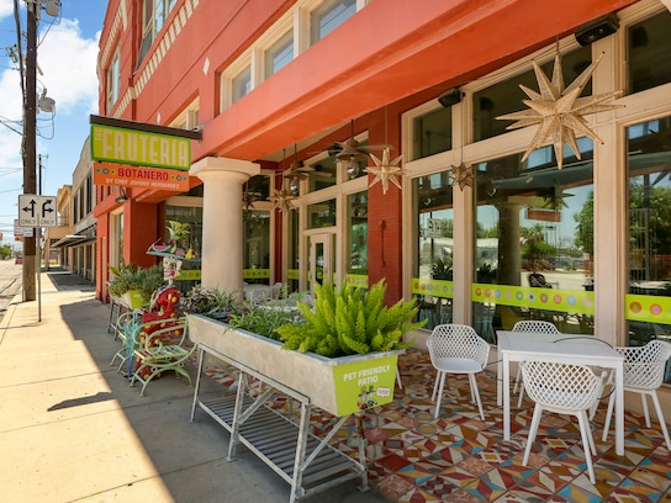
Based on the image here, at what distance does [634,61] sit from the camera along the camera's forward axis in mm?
4562

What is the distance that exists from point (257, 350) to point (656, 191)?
443 cm

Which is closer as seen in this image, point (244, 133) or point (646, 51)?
point (646, 51)

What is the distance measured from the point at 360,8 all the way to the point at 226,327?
11.3 feet

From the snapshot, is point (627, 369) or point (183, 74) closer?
point (627, 369)

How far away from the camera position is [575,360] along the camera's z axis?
3361 millimetres

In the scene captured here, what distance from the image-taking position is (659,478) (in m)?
3.02

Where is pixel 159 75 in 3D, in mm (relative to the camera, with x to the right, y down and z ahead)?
(-4294, -4299, 10383)

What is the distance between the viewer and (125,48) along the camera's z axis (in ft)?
45.3

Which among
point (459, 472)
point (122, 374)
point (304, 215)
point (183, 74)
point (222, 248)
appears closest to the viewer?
point (459, 472)

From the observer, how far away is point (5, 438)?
3.90 meters

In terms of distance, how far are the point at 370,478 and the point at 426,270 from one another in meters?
4.53

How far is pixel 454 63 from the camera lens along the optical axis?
3.78 m

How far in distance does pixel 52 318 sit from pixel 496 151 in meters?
11.2

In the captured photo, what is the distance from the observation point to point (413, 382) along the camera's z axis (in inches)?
212

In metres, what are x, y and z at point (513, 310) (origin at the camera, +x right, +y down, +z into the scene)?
(2.49, 0.82, 5.82)

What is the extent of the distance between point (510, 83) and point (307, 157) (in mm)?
5739

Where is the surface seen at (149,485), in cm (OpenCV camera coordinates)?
(-135, 170, 308)

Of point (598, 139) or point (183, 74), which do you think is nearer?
point (598, 139)

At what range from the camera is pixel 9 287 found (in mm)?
21643

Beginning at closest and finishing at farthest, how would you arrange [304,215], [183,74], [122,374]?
[122,374]
[183,74]
[304,215]

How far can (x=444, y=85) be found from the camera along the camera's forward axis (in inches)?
254

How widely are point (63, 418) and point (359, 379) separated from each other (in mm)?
3518
